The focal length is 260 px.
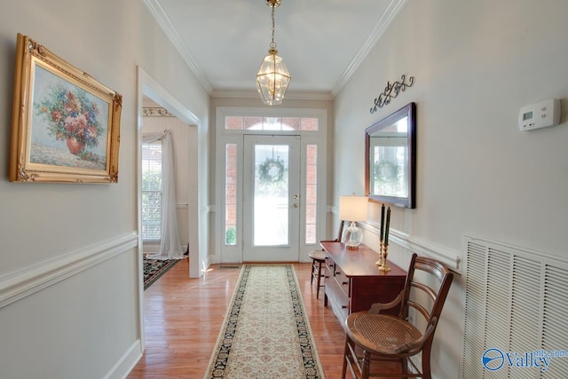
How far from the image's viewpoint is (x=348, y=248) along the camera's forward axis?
2.58 meters

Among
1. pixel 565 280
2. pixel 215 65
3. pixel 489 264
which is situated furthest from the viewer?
pixel 215 65

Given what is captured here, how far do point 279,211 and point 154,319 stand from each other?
2.30 metres

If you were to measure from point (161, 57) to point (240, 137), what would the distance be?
192 cm

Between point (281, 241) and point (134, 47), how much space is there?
3285mm

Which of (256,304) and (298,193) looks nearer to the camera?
(256,304)

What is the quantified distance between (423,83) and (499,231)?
1091mm

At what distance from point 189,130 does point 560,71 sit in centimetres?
353

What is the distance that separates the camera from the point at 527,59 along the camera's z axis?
1.05m

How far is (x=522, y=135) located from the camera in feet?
3.50

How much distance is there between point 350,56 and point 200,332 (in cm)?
331

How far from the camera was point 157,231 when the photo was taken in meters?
4.83

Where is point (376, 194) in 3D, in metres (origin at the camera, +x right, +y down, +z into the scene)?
(0.88, 0.05, 2.45)

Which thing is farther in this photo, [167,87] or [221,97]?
[221,97]

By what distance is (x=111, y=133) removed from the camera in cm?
162

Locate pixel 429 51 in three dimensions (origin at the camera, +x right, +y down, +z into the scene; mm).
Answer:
(961, -912, 1692)

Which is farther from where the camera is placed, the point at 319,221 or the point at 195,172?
the point at 319,221

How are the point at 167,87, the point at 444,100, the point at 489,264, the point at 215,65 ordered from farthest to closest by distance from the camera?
1. the point at 215,65
2. the point at 167,87
3. the point at 444,100
4. the point at 489,264

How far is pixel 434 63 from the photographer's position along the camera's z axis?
1.65 m

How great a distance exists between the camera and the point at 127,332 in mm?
1876

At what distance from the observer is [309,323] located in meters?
2.50

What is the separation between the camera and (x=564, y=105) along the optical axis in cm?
91

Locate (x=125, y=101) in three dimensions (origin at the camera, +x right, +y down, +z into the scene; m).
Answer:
(-1.12, -0.62, 1.82)
